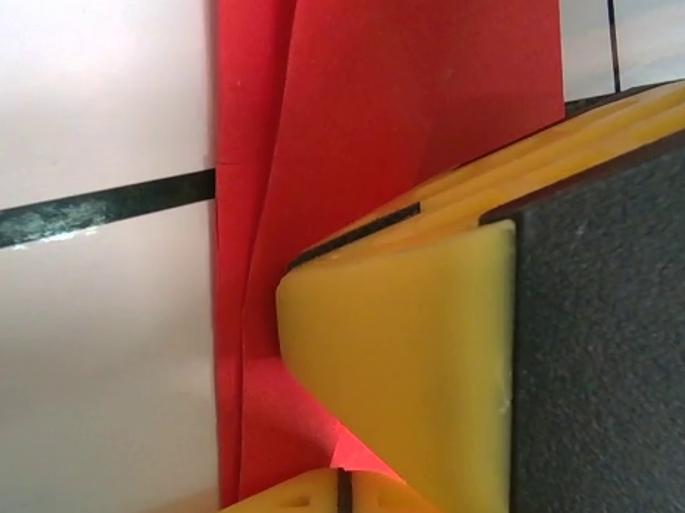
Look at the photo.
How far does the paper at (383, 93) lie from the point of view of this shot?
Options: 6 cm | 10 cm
10 cm
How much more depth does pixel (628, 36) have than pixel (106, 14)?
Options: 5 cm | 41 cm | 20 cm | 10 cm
10 cm
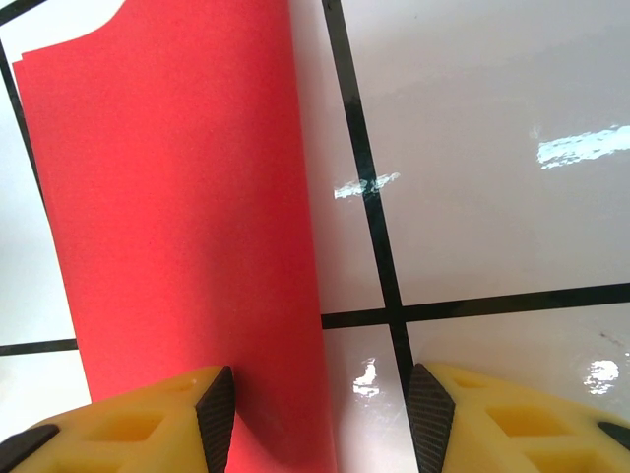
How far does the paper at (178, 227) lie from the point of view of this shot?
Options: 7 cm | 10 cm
10 cm
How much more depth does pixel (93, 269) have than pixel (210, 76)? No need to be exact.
3 cm.
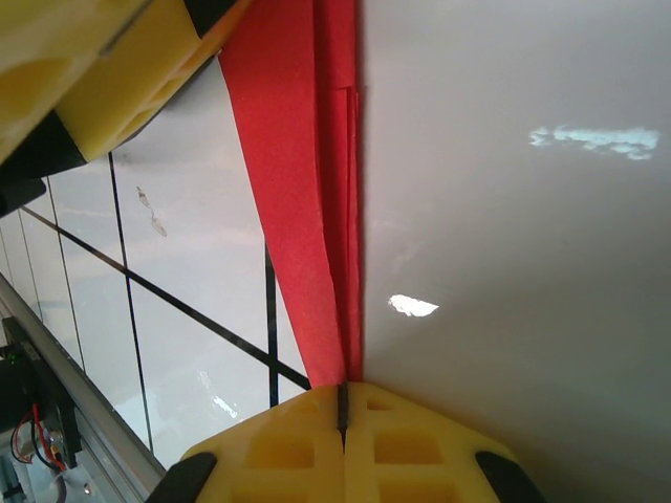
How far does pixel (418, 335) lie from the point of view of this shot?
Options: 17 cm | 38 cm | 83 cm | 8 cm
8 cm
